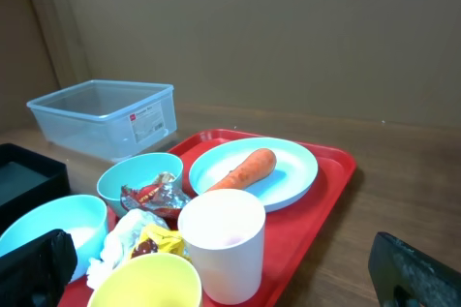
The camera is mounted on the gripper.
Query: How far are you from the smooth orange carrot? Measure from the fingertips. No need to be exact.
Result: 331 mm
Query: How far ahead along the tool axis is the yellow cup from the TCP? No need to be exact.
Result: 99 mm
Query: sideways move needed to align with the red tray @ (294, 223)? No need to be exact.
Result: 87 mm right
Query: Determine the vertical component, in the gripper camera image, of the yellow cup's offset from the gripper's pointing line. No need to be exact.
Result: 133 mm down
